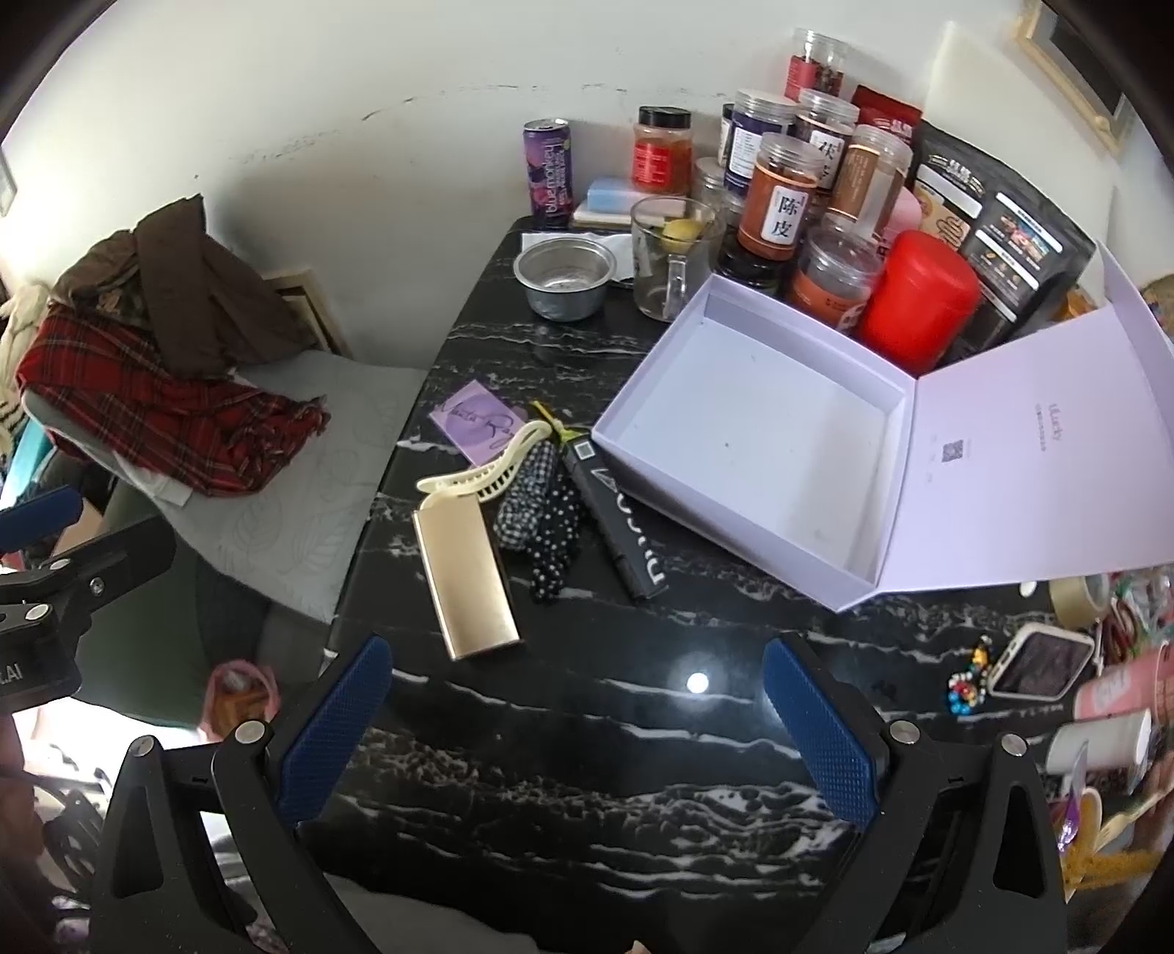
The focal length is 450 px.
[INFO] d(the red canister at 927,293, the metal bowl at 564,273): 36.8 centimeters
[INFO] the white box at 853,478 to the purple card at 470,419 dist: 32.7 centimeters
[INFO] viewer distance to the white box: 33.8 centimeters
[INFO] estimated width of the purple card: 5.0 centimeters
